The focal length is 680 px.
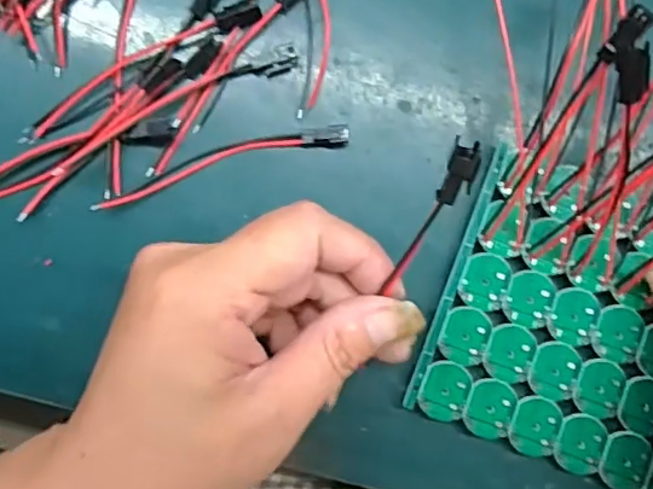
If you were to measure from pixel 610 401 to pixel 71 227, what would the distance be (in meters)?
0.22

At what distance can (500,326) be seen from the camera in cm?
26.6

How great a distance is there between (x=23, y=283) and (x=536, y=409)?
20.2 centimetres

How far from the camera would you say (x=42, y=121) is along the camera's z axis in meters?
0.26

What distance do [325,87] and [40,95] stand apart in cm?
11.3

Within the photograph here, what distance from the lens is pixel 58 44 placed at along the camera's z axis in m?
0.26

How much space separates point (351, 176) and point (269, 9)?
2.98 inches

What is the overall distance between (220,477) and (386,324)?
6.6cm

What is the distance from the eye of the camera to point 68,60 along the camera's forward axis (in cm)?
26.5

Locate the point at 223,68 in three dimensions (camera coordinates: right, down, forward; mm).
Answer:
(-41, -71, 268)

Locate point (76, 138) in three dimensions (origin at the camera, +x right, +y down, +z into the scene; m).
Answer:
(-0.097, -0.042, 0.262)

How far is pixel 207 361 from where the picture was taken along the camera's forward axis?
0.634 feet

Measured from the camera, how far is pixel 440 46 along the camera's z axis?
10.76 inches

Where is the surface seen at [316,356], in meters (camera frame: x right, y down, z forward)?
(-0.003, 0.034, 0.212)

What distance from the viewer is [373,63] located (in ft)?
0.89

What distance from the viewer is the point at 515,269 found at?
267 millimetres

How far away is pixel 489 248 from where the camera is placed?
0.867 ft
